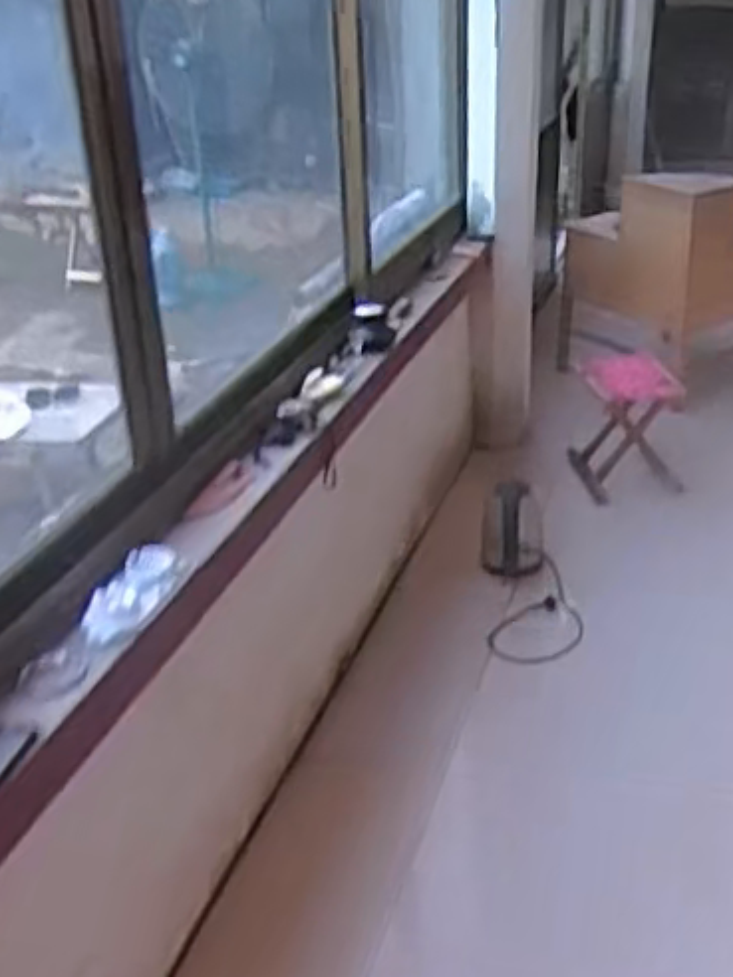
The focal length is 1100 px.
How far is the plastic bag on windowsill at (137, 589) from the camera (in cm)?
137.4
